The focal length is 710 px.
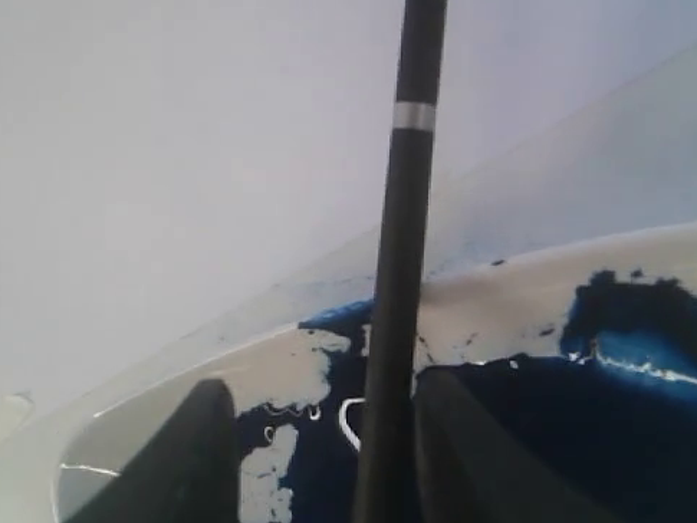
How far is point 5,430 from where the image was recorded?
10.43 inches

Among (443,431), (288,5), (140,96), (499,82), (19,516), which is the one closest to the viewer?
(443,431)

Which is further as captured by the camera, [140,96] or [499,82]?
[140,96]

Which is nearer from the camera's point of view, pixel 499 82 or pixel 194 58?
pixel 499 82

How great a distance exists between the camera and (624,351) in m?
0.163

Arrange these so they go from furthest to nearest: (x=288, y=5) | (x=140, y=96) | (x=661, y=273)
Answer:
(x=140, y=96) > (x=288, y=5) > (x=661, y=273)

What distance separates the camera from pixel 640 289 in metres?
0.157

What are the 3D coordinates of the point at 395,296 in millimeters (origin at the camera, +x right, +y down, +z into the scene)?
(10, 7, 152)

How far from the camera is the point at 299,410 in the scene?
20.1cm

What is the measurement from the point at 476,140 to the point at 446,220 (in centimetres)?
2.2

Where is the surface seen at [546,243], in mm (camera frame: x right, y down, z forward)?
(49, -5, 180)

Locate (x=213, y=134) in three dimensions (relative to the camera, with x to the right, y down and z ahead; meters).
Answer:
(-0.042, -0.039, 0.217)

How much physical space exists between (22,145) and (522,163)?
0.581 feet

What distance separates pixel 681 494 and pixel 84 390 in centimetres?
18.6

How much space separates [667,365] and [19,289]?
214 millimetres

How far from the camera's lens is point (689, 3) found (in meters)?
0.163

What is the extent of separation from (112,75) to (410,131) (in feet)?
0.404

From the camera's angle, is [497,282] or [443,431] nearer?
[443,431]

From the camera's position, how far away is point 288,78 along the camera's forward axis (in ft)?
0.671

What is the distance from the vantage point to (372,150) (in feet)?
0.643

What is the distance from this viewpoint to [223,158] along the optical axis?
21.6 cm

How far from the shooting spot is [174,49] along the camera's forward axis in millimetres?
220

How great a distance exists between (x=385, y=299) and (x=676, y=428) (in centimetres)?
7.0
